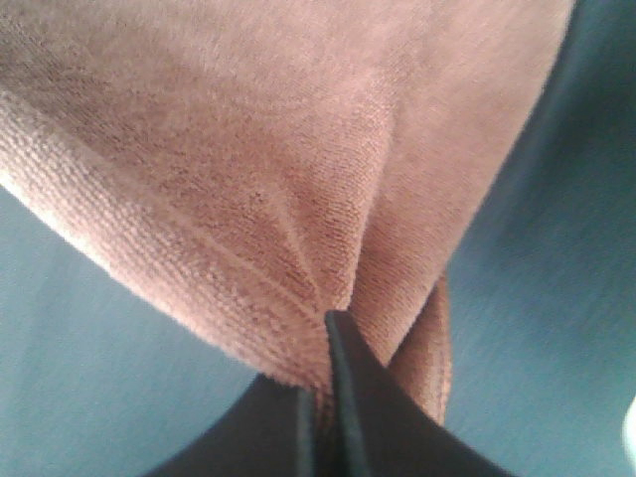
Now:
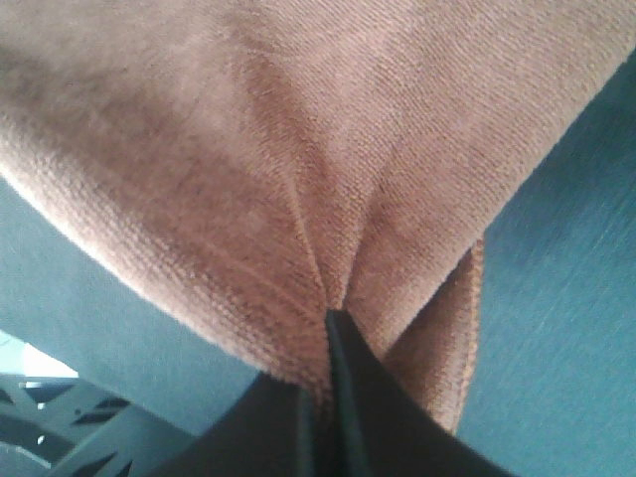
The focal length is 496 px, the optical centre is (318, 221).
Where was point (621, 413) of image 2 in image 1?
out of view
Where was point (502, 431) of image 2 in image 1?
out of view
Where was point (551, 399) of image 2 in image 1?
out of view
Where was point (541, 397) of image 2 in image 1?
out of view
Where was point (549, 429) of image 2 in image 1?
out of view
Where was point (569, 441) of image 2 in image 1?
out of view
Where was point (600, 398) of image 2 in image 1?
out of view
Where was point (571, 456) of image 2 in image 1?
out of view
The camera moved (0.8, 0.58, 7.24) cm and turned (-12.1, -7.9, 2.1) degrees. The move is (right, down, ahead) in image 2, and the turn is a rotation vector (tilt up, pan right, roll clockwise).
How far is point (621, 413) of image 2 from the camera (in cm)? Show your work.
Same point in image 1: out of view, so can't triangulate
Depth by eye ≈ 22.7 cm
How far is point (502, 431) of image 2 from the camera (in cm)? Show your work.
Same point in image 1: out of view, so can't triangulate
Depth by eye ≈ 25.3 cm
